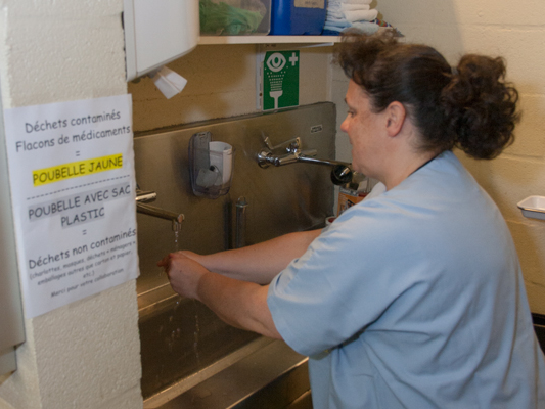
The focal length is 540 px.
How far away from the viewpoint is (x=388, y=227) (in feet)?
2.86

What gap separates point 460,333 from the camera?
0.92 metres

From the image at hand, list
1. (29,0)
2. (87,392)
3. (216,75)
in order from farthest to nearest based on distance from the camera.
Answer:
(216,75) > (87,392) > (29,0)

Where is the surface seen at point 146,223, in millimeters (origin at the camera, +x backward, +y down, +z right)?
(-1403, 49, -329)

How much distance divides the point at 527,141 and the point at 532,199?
19 centimetres

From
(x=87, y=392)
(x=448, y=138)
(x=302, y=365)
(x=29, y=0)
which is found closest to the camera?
(x=29, y=0)

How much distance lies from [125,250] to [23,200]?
0.63ft

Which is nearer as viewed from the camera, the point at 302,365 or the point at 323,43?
the point at 302,365

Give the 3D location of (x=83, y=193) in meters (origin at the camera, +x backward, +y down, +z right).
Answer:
(-0.74, -0.01, -0.26)

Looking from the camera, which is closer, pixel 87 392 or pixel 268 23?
pixel 87 392

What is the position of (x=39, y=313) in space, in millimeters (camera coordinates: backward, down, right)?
(-723, 147, -315)

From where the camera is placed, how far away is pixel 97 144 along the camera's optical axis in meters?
0.75

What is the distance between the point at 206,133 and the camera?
1480 millimetres

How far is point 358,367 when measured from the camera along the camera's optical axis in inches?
39.9

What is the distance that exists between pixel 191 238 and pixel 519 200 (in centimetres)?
102

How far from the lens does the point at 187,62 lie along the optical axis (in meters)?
1.47

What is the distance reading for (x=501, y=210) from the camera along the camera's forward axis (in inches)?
68.5

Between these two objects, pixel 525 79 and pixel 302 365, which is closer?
pixel 302 365

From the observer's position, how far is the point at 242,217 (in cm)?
167

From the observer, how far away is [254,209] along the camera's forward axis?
1.73 m

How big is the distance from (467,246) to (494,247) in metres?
0.07

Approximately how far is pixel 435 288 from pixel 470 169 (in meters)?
1.00

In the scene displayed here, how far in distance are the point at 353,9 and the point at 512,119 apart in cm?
72
